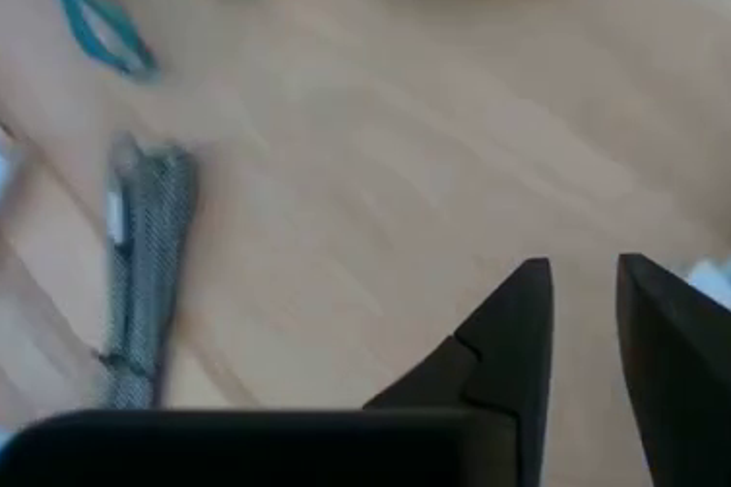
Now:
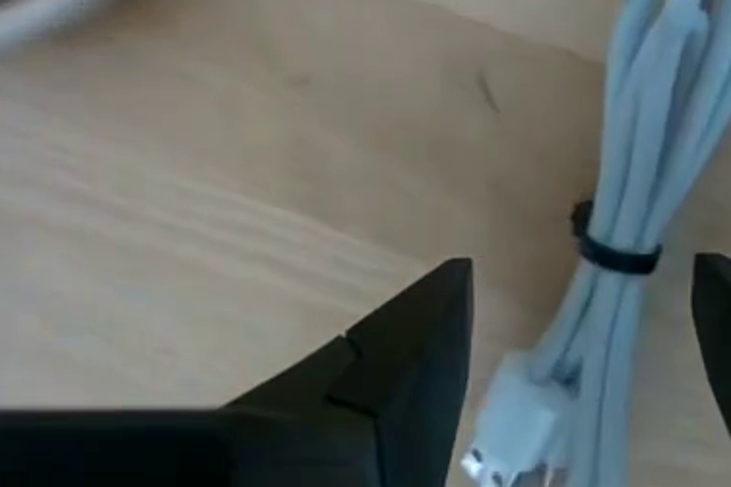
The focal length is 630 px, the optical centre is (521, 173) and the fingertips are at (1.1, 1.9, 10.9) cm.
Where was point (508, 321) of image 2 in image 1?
[703, 243]
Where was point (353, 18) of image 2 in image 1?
[663, 6]
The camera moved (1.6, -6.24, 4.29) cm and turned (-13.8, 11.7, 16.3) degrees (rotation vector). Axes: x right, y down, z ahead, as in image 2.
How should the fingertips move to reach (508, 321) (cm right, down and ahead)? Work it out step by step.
Match in image 1: (703, 243)
Lens distortion: small
Corrected for the turn = (703, 243) rotated by (13.8, -11.7, -16.3) degrees = (562, 58)
Shift in y = 58 - 321 = -263 px
Pixels from centre = 58 - 173 = -115 px
Depth = (focal length · move down - pixels from centre · move ahead) / shift = (630 · (-6.24) - (-115) · 4.29) / (-263) = (-3931.2 - (-493.35)) / (-263) = -3437.85 / (-263) = 13.1 cm
Right of the camera = (x - centre x) · depth / focal length = (508 - 521) · 13.1 / 630 = -0.3 cm
Down from the camera = (y - centre y) · depth / focal length = (321 - 173) · 13.1 / 630 = 3.1 cm
Offset = (right, down, depth) - fingertips = (-0.3, 3.1, 13.1) - (1.1, 1.9, 10.9) = (-1.4, 1.2, 2.2) cm
Is that point where the fingertips would close? no
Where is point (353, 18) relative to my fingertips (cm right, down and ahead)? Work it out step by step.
Match in image 1: (663, 6)
Lens distortion: small
Corrected for the turn = (663, 6) rotated by (13.8, -11.7, -16.3) degrees = (461, -183)
Shift in y = -183 - 18 = -201 px
Pixels from centre = -183 - 173 = -356 px
Depth = (focal length · move down - pixels from centre · move ahead) / shift = (630 · (-6.24) - (-356) · 4.29) / (-201) = (-3931.2 - (-1527.24)) / (-201) = -2403.96 / (-201) = 12.0 cm
Right of the camera = (x - centre x) · depth / focal length = (353 - 521) · 12.0 / 630 = -3.2 cm
Down from the camera = (y - centre y) · depth / focal length = (18 - 173) · 12.0 / 630 = -3.0 cm
Offset = (right, down, depth) - fingertips = (-3.2, -3.0, 12.0) - (1.1, 1.9, 10.9) = (-4.3, -4.9, 1.1) cm
Is that point where the fingertips would close? no
